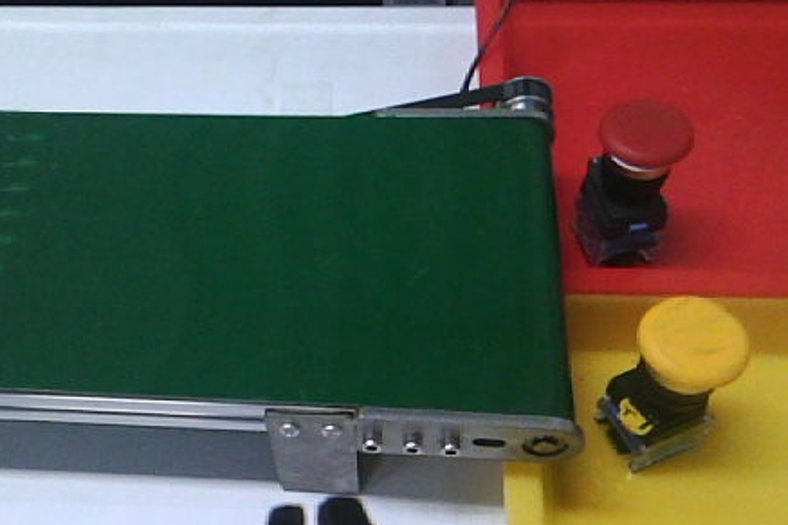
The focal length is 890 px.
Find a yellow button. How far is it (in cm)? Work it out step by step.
Location: (693, 345)
Endpoints: (647, 366), (736, 321)
Size in pixels = √((736 − 647)² + (366 − 321)²) = 100 px
Actual size ≈ 3.6 cm
Depth = focal length × actual size / size in pixels = 890 × 3.6 / 100 = 32.0 cm
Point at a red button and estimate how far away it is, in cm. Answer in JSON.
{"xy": [648, 134], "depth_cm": 37.4}
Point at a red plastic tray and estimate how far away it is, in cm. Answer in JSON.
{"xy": [749, 29], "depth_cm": 51.8}
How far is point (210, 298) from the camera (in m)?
0.350
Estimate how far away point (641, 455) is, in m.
0.357
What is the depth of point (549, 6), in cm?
53.8
